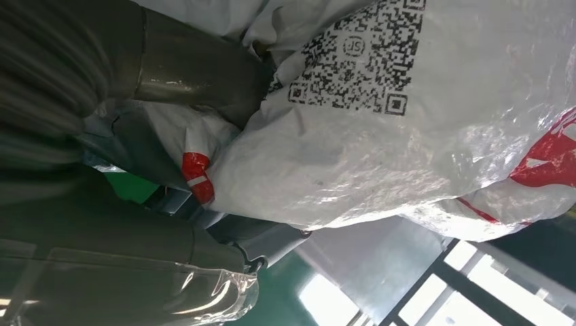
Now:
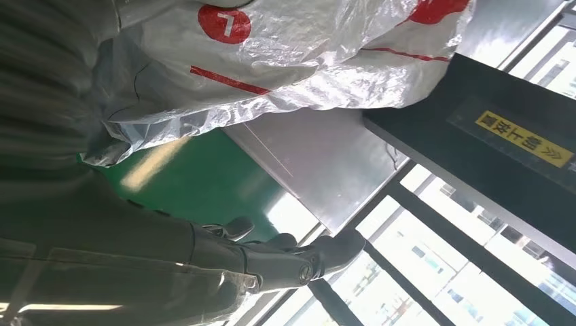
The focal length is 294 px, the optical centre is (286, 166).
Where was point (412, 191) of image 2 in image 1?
[459, 269]
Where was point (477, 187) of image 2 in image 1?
[562, 283]
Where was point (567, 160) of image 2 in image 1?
out of view
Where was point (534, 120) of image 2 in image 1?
out of view
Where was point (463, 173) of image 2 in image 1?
[538, 264]
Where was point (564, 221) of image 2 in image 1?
out of view
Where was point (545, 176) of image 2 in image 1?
out of view
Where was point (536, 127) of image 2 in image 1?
out of view
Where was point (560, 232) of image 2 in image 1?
out of view
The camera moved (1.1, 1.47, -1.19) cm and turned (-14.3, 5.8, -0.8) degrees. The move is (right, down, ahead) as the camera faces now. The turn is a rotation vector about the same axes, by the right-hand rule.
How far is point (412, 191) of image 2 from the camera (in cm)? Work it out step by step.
Same point in image 1: (459, 269)
Lens distortion: small
Corrected for the turn = (459, 269) rotated by (14.3, -5.8, 0.8) degrees = (413, 191)
Parallax in x = 413 - 412 = 1 px, too small to triangulate
Depth by eye ~ 285.2 cm
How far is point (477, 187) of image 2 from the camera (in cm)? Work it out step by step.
Same point in image 1: (562, 283)
Lens distortion: small
Corrected for the turn = (562, 283) rotated by (14.3, -5.8, 0.8) degrees = (496, 201)
Parallax in x = 496 - 477 = 19 px
Pixels from centre = 496 - 286 = 210 px
Depth = (focal length * move right - pixels from centre * move ahead) / parallax = (294 * 1.1 - 210 * (-1.19)) / 19 = (323.4 - (-249.9)) / 19 = 573.3 / 19 = 30.2 cm
